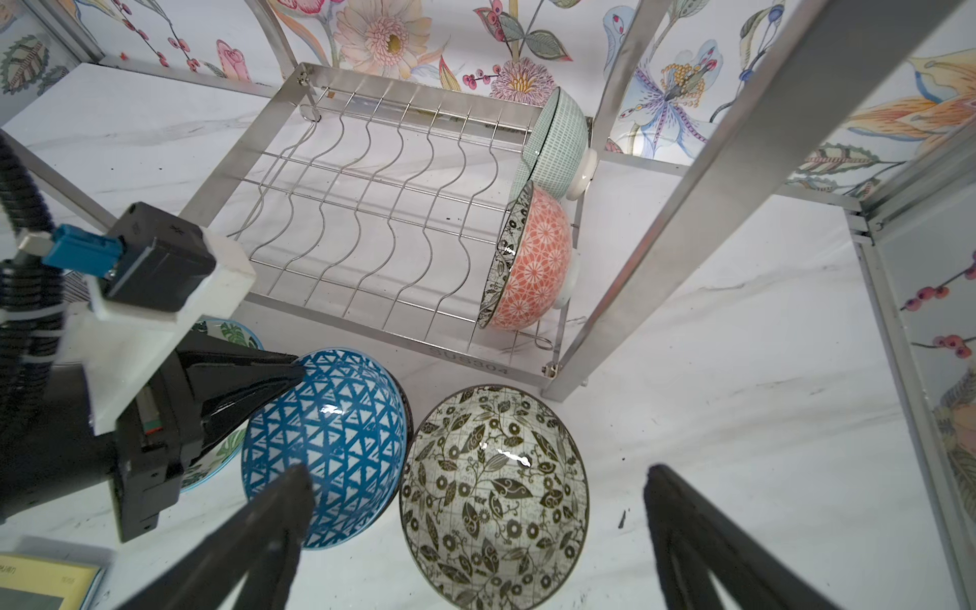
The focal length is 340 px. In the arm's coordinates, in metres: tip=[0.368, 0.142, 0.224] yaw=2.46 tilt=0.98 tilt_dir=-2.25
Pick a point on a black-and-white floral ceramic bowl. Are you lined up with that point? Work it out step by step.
Black-and-white floral ceramic bowl: pixel (493, 490)
Going straight down, the gripper lands at: (472, 489)
Error right in the picture ≈ 0.016 m
Error up in the picture ≈ 0.000 m
Picture right, in the arm's axes = (cos(yaw), sin(yaw)) = (cos(2.46), sin(2.46)) = (-0.777, 0.630)
Picture up, in the arm's axes = (-sin(yaw), cos(yaw)) = (-0.630, -0.777)
Move = error right * picture right + error up * picture up = 0.016 * (-0.777, 0.630) + 0.000 * (-0.630, -0.777) = (-0.012, 0.010) m
New position = tip + move = (0.368, 0.142) + (-0.012, 0.010) = (0.356, 0.152) m
Distance to move = sqrt((-0.012)^2 + 0.010^2) = 0.016 m
Lined up (within 0.02 m)? 0.016 < 0.02, so yes
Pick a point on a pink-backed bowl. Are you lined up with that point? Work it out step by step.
Pink-backed bowl: pixel (534, 252)
Going straight down, the gripper lands at: (472, 489)
Error right in the picture ≈ 0.041 m
Error up in the picture ≈ 0.124 m
Picture right, in the arm's axes = (cos(yaw), sin(yaw)) = (cos(2.46), sin(2.46)) = (-0.777, 0.630)
Picture up, in the arm's axes = (-sin(yaw), cos(yaw)) = (-0.630, -0.777)
Move = error right * picture right + error up * picture up = 0.041 * (-0.777, 0.630) + 0.124 * (-0.630, -0.777) = (-0.110, -0.071) m
New position = tip + move = (0.368, 0.142) + (-0.110, -0.071) = (0.258, 0.071) m
Distance to move = sqrt((-0.110)^2 + (-0.071)^2) = 0.131 m
Lined up (within 0.02 m)? 0.131 >= 0.02, so no
